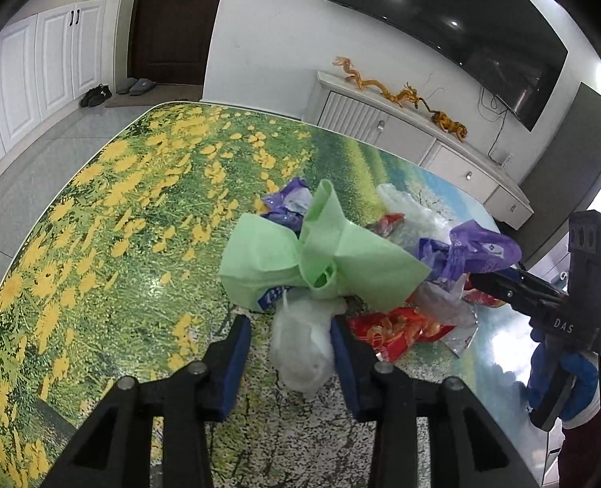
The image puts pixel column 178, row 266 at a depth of 0.139m.
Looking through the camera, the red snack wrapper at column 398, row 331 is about 0.123m away.
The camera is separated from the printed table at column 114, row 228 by 0.139m.
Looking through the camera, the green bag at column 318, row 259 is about 0.109m away.
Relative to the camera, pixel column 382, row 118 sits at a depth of 0.972m.
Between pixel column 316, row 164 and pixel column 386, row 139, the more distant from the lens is pixel column 386, row 139.
